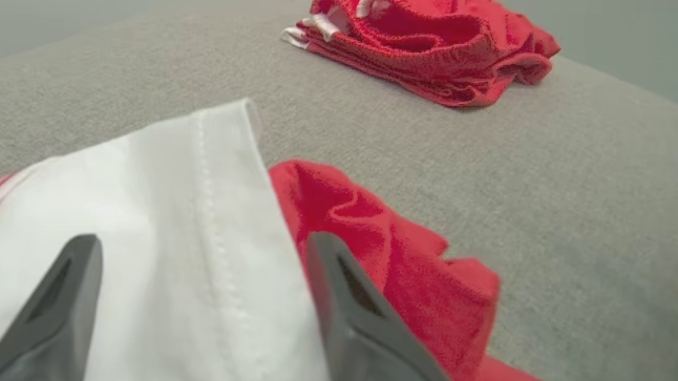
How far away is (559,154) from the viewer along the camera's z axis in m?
0.391

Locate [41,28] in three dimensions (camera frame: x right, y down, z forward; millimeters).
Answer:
(-408, -229, 656)

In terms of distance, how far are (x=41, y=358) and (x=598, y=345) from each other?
25.1 cm

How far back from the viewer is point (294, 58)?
1.413ft

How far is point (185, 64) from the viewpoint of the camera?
38.0 cm

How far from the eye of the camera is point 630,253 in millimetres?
321

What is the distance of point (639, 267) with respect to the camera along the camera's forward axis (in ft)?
1.025

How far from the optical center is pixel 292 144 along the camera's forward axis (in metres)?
0.314

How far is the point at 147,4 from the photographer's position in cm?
80.2

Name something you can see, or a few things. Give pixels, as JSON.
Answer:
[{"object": "white sleeve", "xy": [184, 286]}]

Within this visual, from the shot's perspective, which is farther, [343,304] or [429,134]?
[429,134]

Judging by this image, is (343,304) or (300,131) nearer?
(343,304)

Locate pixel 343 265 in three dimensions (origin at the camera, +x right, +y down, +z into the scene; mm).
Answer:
(1, 14, 99)

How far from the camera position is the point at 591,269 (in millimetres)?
302

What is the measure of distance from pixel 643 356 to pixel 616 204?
0.119 metres

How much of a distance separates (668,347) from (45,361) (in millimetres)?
283

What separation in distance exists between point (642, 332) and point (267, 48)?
318mm

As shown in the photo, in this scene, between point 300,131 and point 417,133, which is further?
point 417,133
